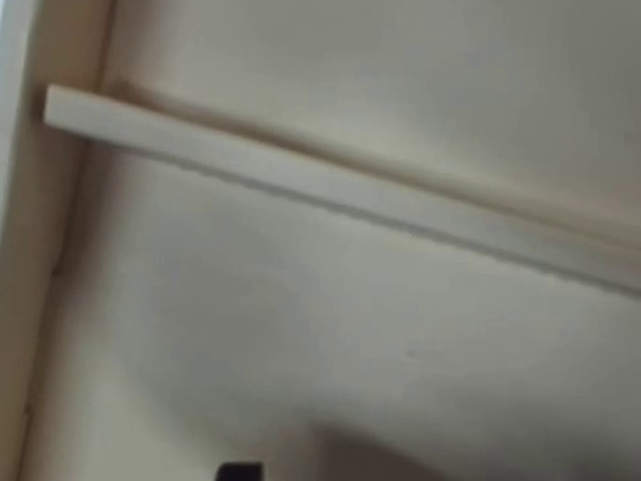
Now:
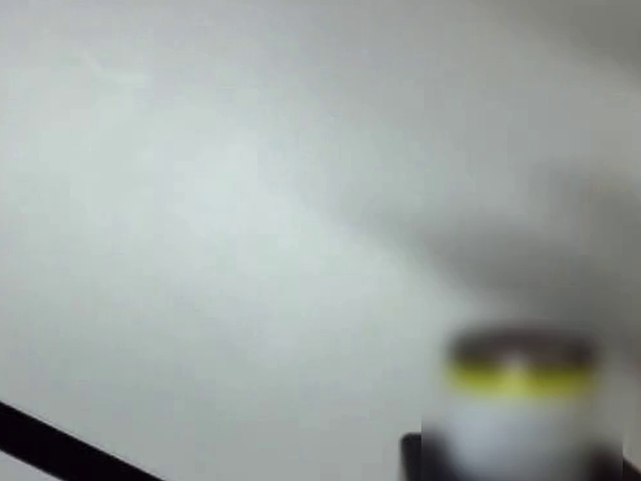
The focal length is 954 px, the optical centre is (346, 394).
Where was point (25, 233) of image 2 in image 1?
out of view
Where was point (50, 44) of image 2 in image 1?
out of view
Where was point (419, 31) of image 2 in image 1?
out of view
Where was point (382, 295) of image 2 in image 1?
out of view
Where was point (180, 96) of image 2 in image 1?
out of view
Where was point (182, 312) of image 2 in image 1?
out of view
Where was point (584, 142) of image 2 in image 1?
out of view
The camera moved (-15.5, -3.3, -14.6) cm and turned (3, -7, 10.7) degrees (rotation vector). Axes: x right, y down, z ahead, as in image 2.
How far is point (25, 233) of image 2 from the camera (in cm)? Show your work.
Same point in image 1: out of view, so can't triangulate
Estimated depth ~ 35.7 cm
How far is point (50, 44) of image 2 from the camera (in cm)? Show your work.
Same point in image 1: out of view, so can't triangulate
Estimated depth ~ 33.9 cm
